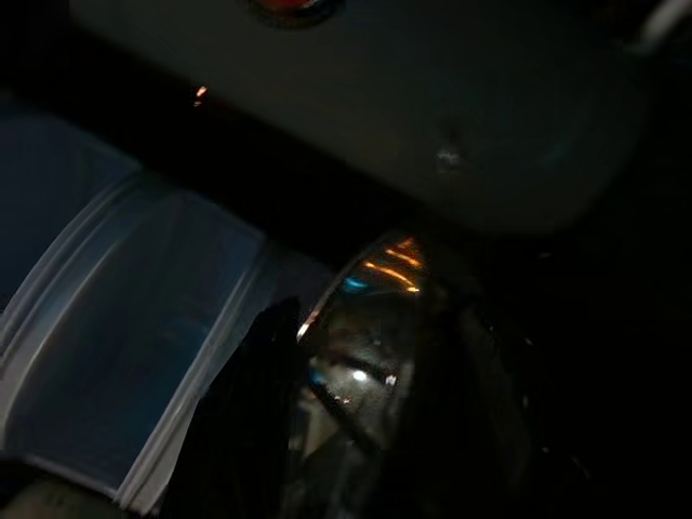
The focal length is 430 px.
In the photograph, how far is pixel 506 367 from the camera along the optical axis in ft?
0.258

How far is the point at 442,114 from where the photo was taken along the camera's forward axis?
0.612 ft

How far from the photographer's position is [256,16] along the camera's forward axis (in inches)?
6.77

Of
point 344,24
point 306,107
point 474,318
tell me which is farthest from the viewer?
point 306,107

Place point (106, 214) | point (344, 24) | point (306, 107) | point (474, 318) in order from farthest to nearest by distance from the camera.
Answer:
point (106, 214)
point (306, 107)
point (344, 24)
point (474, 318)

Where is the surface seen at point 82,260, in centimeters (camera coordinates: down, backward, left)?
(0.0, -25.6, 15.7)

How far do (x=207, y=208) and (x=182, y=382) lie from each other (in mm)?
126

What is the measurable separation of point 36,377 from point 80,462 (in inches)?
2.70

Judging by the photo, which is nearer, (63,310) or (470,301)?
(470,301)

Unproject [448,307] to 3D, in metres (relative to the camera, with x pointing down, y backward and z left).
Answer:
(0.011, -0.103, -0.024)

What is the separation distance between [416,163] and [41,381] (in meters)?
0.254

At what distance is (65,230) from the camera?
254 millimetres

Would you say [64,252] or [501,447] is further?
[64,252]

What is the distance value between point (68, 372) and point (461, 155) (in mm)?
264

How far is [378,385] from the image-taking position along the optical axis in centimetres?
11.2

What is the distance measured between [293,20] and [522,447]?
0.168 m

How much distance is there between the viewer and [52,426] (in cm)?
27.3

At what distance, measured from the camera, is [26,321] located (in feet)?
0.803

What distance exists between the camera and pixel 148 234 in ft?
0.941

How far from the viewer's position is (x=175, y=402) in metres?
0.266

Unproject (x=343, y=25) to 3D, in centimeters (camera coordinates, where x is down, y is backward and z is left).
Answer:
(-9.2, -16.9, 0.1)

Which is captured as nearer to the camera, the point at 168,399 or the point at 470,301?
the point at 470,301

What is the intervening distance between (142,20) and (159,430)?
0.765 feet
